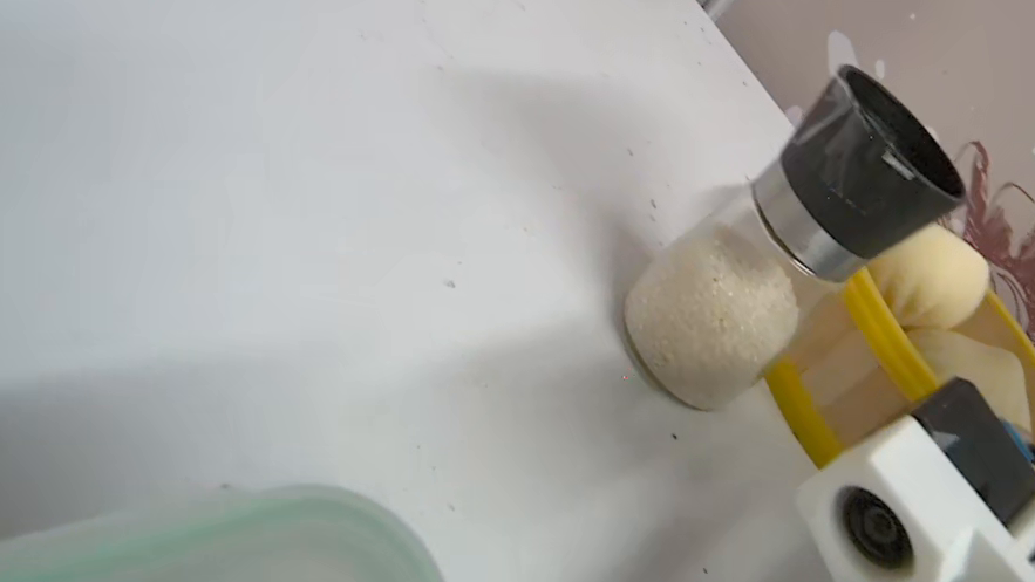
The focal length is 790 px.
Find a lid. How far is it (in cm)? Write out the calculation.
Location: (867, 171)
Edges: (797, 128), (906, 237)
Apparent span = √((906 − 797)² + (237 − 128)²) = 154 px
True span ≈ 5.1 cm
Depth = focal length × true span ÷ apparent span = 790 × 5.1 ÷ 154 = 26.2 cm
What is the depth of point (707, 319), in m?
0.30
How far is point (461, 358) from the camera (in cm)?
26.3
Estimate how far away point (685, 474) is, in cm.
29.6
